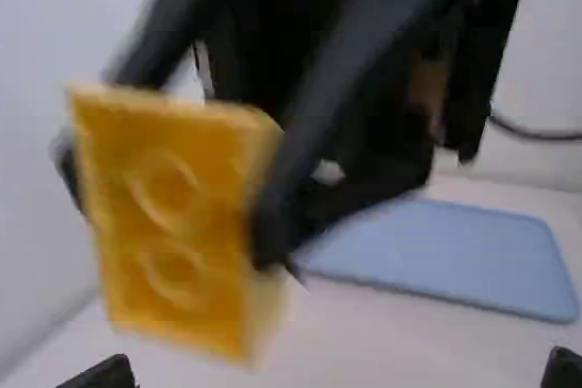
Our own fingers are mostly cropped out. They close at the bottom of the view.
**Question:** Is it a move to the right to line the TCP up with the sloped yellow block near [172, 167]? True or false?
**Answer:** false

